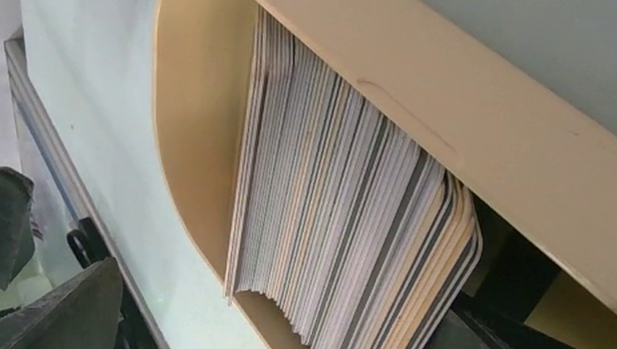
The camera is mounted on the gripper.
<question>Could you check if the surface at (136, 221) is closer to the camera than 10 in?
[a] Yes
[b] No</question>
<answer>b</answer>
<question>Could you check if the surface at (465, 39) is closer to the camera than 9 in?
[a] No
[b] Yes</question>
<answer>b</answer>
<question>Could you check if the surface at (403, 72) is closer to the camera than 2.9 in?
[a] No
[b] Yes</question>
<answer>a</answer>
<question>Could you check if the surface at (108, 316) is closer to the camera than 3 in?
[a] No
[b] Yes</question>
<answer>a</answer>
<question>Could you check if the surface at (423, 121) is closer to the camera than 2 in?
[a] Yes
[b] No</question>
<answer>b</answer>
